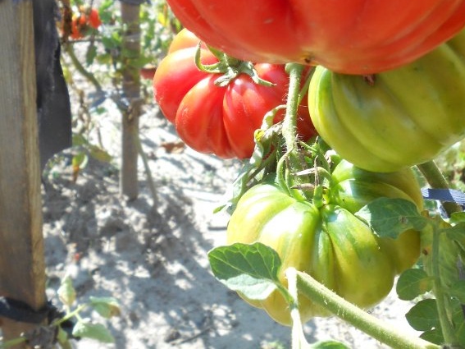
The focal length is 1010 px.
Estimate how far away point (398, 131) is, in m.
0.426
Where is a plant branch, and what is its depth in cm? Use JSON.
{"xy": [359, 315], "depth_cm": 41.1}
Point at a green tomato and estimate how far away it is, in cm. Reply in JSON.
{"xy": [329, 236], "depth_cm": 48.6}
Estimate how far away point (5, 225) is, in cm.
70.6
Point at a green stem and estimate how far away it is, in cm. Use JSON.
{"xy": [440, 291], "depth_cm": 40.7}
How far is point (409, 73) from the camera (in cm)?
41.9
